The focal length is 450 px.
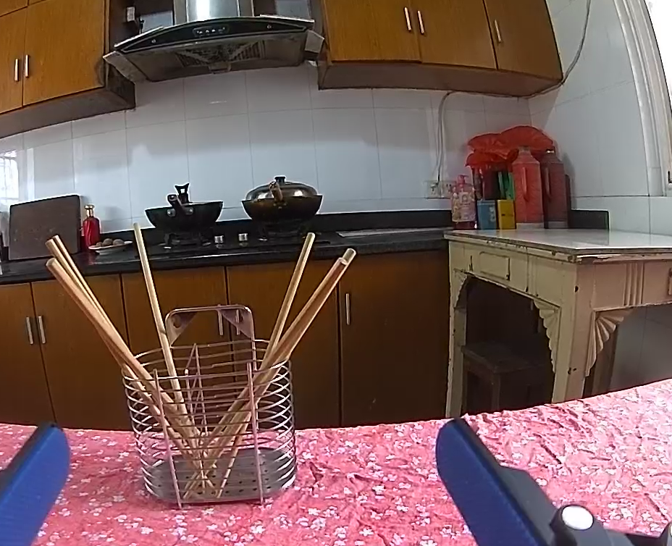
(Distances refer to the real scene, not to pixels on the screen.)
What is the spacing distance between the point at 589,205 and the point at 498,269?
100.5 cm

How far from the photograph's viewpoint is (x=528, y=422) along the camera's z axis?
1.629ft

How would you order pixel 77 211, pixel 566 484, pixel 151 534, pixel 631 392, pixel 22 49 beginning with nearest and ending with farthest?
pixel 151 534 < pixel 566 484 < pixel 631 392 < pixel 22 49 < pixel 77 211

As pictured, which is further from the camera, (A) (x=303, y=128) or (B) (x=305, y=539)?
(A) (x=303, y=128)

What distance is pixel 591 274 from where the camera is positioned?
0.76 metres

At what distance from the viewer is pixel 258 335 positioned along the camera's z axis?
4.942ft

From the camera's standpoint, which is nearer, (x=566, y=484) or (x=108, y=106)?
(x=566, y=484)

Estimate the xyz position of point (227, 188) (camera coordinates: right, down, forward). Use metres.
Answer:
(-0.487, -0.391, 1.976)

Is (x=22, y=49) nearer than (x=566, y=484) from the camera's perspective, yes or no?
No

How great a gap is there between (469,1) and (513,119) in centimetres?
68.2

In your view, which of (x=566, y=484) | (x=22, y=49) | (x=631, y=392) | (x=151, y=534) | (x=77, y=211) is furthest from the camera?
(x=77, y=211)

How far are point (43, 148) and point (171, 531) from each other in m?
2.19

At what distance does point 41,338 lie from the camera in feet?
4.57

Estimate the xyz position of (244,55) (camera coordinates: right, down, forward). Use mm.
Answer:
(-359, -950, 1742)

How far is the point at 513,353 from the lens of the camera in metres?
1.27

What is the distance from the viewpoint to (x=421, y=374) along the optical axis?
1.61m

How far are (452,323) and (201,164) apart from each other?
1297 mm

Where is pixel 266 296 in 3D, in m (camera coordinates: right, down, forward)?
(-0.233, 0.079, 1.491)

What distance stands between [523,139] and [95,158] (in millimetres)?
2040

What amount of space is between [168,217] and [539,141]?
5.532 feet

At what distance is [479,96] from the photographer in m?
2.08

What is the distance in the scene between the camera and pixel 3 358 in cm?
137.8

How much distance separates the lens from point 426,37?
1650mm
